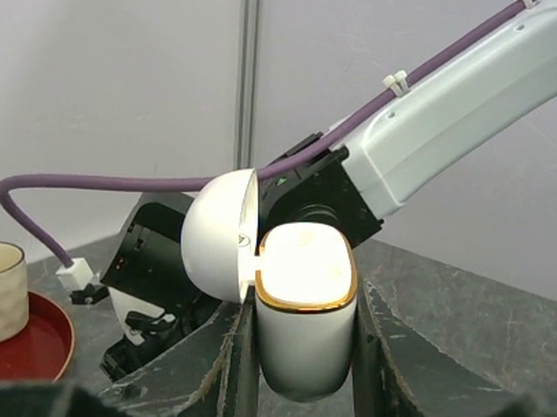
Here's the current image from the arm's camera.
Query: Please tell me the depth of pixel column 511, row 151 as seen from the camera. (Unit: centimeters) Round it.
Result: 79 centimetres.
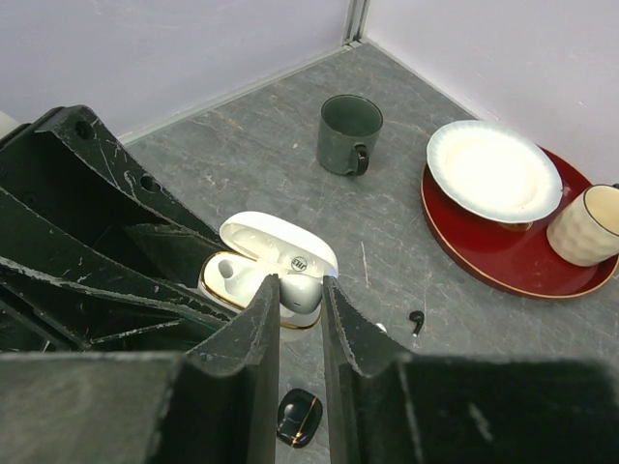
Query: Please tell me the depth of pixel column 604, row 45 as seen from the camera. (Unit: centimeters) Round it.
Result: 54 centimetres.
